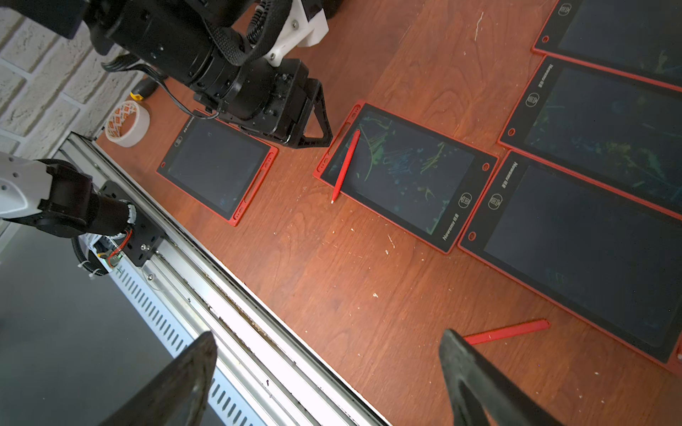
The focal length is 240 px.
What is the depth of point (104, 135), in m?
0.52
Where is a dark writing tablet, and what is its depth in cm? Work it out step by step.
Position in the image: (417, 176)
Edges: (337, 135), (473, 206)
Size in pixels = sqrt((473 - 337)^2 + (206 - 135)^2) = 153 px
Real size: about 21.5 cm
Depth = focal length * real size / size in pixels = 240 * 21.5 / 153 = 33.7 cm
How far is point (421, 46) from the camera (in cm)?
38.2
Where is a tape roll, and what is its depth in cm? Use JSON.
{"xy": [129, 108], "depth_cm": 50.7}
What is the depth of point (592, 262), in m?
0.27
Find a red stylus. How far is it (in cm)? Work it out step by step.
Position in the image: (356, 135)
Edges: (332, 203), (358, 129)
Size in pixels = sqrt((358 - 332)^2 + (203 - 129)^2) = 78 px
Real size: about 11.6 cm
Depth = focal length * real size / size in pixels = 240 * 11.6 / 78 = 35.7 cm
